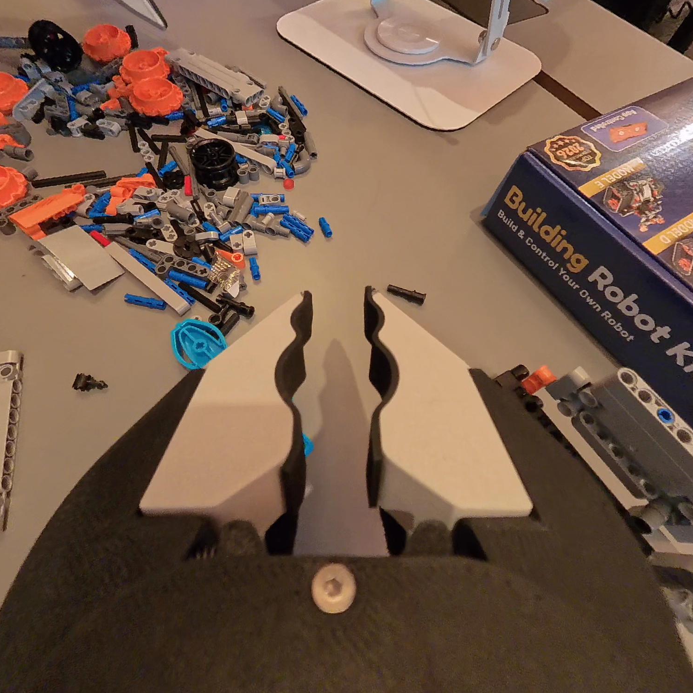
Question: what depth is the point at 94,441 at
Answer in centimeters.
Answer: 18.6 cm

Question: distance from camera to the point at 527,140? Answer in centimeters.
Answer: 30.6 cm

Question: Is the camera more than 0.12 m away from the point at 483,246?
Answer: Yes

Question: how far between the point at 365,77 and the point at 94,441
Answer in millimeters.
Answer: 351 mm

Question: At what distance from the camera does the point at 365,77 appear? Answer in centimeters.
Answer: 32.4 cm

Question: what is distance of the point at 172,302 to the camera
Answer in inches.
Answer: 8.4 in

